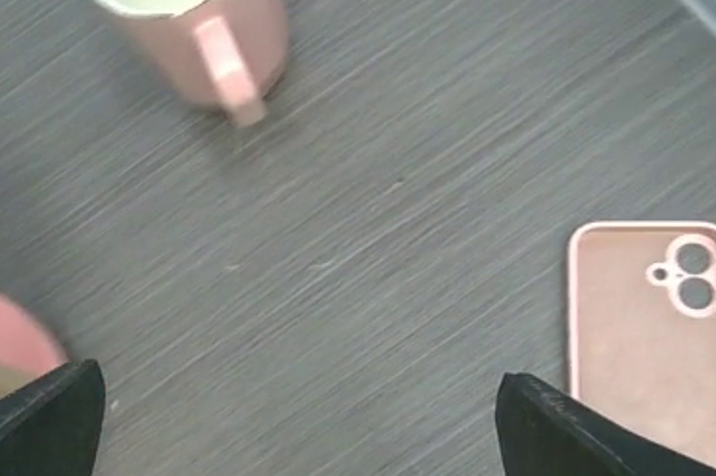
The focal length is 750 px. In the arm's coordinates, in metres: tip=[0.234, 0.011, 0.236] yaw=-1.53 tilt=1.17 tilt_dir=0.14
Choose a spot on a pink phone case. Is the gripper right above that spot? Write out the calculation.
Pink phone case: at (657, 342)
Going straight down, the gripper lands at: (402, 472)
Offset right in the picture ≈ 0.122 m
Offset up in the picture ≈ 0.060 m
Picture right, in the arm's axes = (cos(yaw), sin(yaw)) = (cos(-1.53), sin(-1.53)) = (0.041, -0.999)
Picture up, in the arm's axes = (-sin(yaw), cos(yaw)) = (0.999, 0.041)
Move = offset right × picture right + offset up × picture up = 0.122 × (0.041, -0.999) + 0.060 × (0.999, 0.041) = (0.065, -0.119) m
Target = tip + move = (0.234, 0.011) + (0.065, -0.119) = (0.299, -0.108) m
Distance to move = √(0.065² + (-0.119)²) = 0.136 m
Lined up (within 0.02 m)? 0.136 ≥ 0.02, so no
